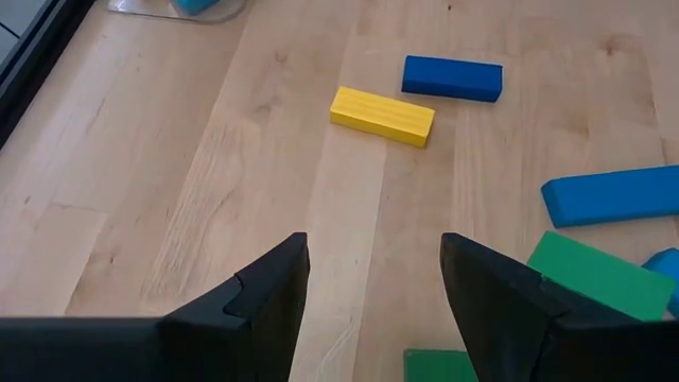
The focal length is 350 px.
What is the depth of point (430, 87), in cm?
25.5
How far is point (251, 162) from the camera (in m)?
0.250
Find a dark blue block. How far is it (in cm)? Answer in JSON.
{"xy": [659, 265], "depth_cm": 19.3}
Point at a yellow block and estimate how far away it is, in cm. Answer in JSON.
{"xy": [376, 115], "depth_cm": 24.3}
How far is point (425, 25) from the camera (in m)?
0.290
